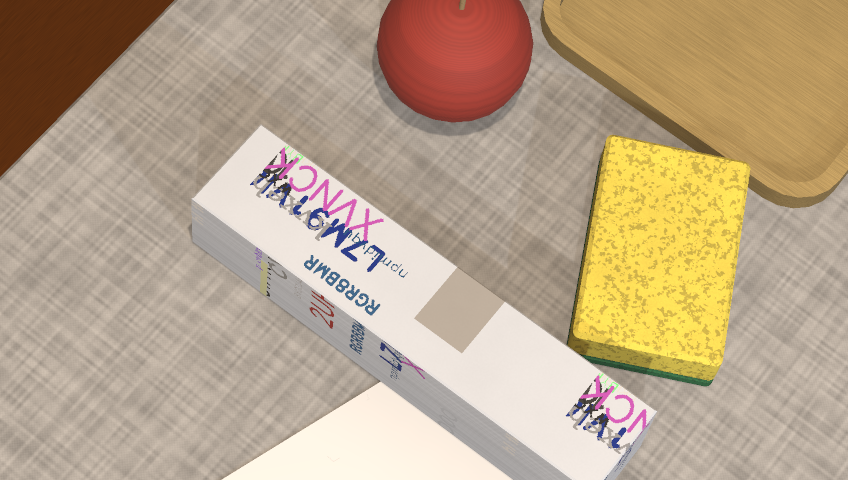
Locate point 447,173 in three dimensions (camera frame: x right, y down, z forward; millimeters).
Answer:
(10, -29, 1020)

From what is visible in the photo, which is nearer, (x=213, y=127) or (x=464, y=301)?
(x=464, y=301)

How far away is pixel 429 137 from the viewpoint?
1.027 meters

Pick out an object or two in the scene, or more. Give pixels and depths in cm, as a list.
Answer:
- sponge (659, 260): 98.2 cm

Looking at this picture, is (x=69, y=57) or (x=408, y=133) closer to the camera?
(x=408, y=133)

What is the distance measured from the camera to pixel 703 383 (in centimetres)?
98.3

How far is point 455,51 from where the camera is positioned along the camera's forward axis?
3.213 ft

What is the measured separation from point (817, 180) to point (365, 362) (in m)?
0.219

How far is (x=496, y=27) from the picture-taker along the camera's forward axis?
3.230ft

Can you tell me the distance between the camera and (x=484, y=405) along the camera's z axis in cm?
92.7

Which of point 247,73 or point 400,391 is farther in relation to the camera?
point 247,73

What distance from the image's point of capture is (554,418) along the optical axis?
3.042 feet

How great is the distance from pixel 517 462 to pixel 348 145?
0.171 metres

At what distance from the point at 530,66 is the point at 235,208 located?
0.554 feet

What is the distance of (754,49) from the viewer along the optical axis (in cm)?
105.6

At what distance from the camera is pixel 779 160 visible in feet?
3.389

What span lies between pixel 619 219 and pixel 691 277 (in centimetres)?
4.0

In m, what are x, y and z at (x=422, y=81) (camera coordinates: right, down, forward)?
(-0.001, -0.068, 0.987)
